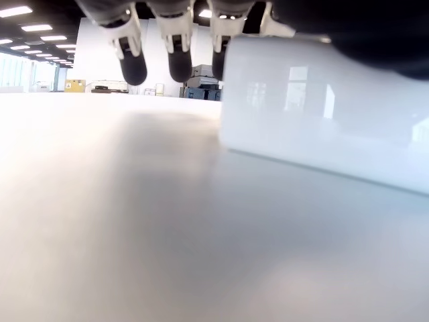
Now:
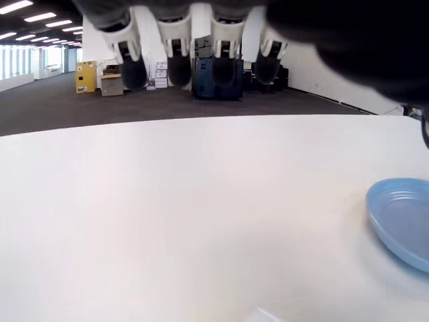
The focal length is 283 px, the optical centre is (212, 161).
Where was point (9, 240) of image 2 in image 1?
out of view
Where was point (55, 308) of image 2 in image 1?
out of view
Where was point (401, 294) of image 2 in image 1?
out of view
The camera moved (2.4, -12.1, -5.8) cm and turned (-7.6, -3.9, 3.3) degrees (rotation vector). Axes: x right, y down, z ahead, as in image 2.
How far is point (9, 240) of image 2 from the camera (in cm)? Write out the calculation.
Same point in image 1: out of view, so can't triangulate
Estimated depth ≈ 19.1 cm
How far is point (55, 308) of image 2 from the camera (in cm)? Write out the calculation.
Same point in image 1: out of view, so can't triangulate
Estimated depth ≈ 13.5 cm
